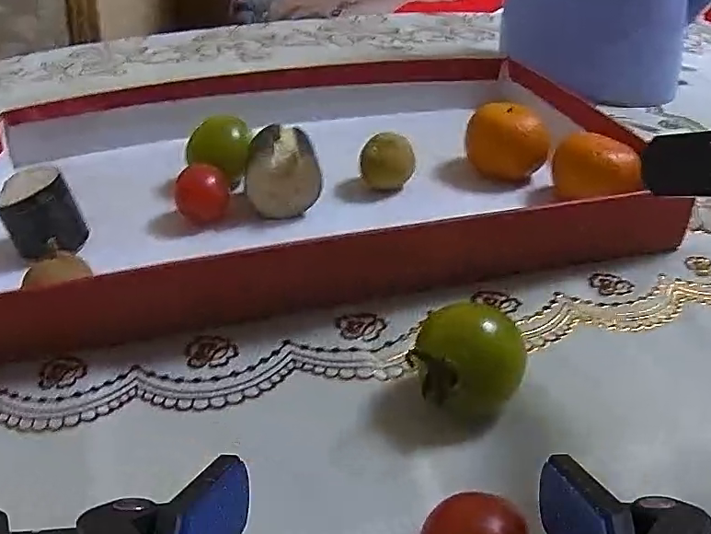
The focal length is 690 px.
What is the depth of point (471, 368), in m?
0.197
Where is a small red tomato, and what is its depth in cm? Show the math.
Position in the image: (200, 192)
Opposite edges: (175, 203), (228, 185)
Size in pixels = √((228 - 175)² + (203 - 185)²) = 56 px
Actual size ≈ 2.5 cm
Distance from the camera = focal length · actual size / size in pixels = 690 · 2.5 / 56 = 30.8 cm
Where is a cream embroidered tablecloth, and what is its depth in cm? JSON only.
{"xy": [676, 429], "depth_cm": 20.7}
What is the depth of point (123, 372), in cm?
22.0
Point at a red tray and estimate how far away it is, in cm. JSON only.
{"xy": [301, 267], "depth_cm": 23.3}
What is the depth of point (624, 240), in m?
0.285
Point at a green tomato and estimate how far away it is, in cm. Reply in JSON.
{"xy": [469, 361], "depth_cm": 19.7}
